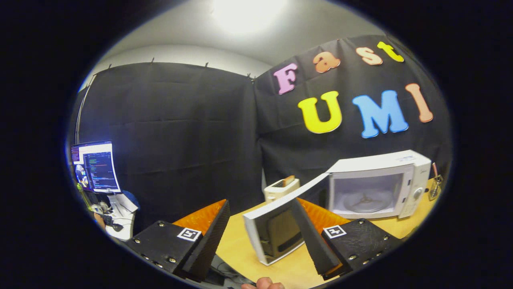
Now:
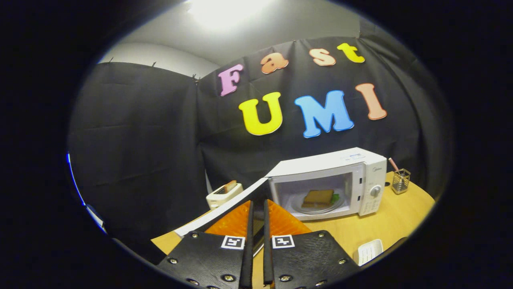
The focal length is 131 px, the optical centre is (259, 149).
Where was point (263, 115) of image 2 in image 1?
[323, 114]
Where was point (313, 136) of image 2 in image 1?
[371, 137]
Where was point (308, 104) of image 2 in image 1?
[365, 103]
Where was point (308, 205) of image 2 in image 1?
[358, 204]
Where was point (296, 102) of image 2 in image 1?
[354, 101]
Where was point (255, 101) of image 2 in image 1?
[314, 99]
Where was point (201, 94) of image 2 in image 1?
[259, 92]
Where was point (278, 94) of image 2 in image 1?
[336, 93]
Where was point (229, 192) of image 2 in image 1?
[287, 186]
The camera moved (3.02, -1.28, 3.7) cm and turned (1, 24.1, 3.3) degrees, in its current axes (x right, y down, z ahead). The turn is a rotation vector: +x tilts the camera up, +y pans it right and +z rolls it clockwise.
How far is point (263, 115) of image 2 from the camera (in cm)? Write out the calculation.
In image 1: (323, 114)
Lens distortion: too large to triangulate
Estimated depth ≈ 84.9 cm
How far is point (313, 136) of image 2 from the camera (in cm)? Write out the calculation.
In image 1: (371, 137)
Lens distortion: too large to triangulate
Estimated depth ≈ 72.5 cm
